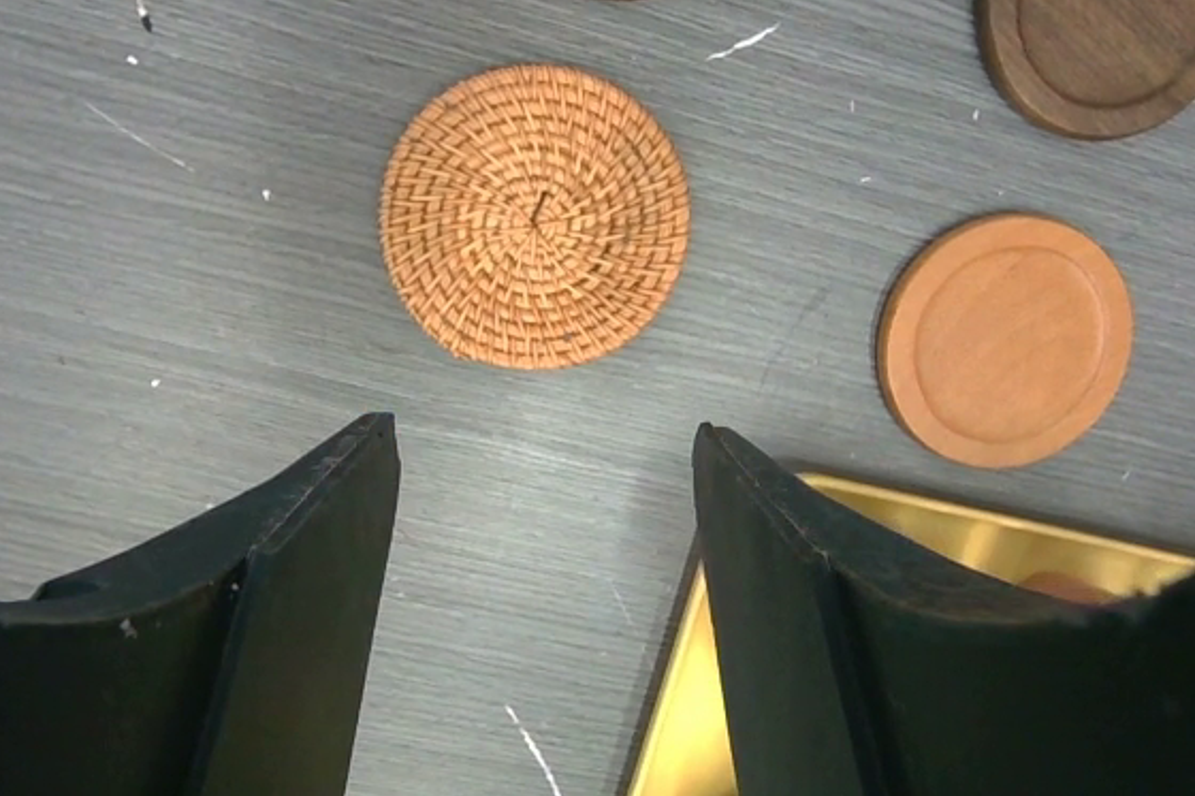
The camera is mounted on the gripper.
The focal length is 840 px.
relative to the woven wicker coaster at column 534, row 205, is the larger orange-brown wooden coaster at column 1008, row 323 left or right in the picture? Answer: Right.
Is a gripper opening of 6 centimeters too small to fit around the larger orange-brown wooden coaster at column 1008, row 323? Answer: Yes.
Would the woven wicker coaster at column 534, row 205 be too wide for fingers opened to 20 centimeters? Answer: No.
